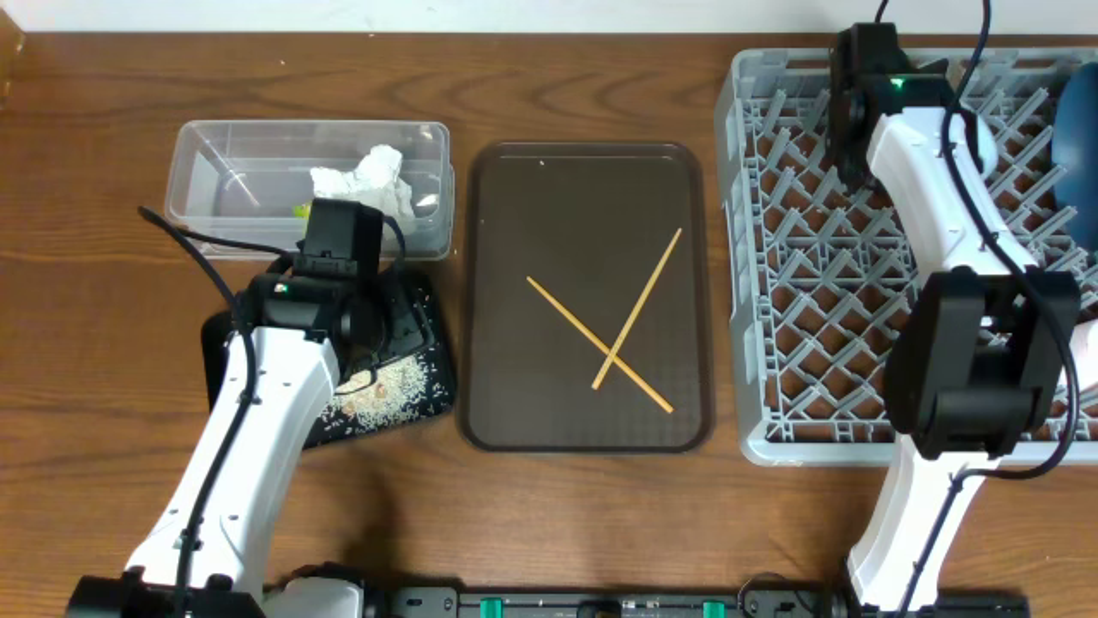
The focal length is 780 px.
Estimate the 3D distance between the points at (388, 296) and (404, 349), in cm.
5.2
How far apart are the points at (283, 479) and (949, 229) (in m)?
0.473
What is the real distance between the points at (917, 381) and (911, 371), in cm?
1.0
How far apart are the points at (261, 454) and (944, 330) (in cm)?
43.1
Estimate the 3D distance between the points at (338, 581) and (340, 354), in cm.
24.5
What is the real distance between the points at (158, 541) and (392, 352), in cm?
31.6
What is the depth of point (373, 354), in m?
0.689
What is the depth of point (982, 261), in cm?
51.6
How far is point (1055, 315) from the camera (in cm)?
49.5
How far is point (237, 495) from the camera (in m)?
0.446
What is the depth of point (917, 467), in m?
0.565
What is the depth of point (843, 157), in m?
0.729
